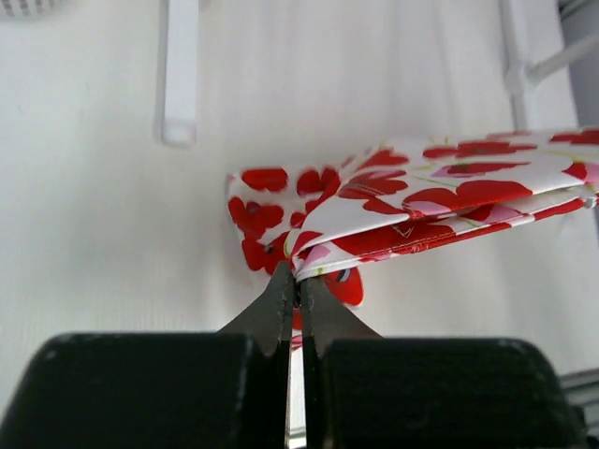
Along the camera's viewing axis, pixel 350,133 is 17.7 inches out.
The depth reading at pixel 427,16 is 21.8 inches.
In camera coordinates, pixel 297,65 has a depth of 17.1 inches.
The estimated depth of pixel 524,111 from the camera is 23.1 inches.
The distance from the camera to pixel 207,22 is 15.5 inches.
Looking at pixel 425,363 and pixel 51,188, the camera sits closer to pixel 425,363.
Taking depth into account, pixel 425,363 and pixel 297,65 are 17.8 inches apart.
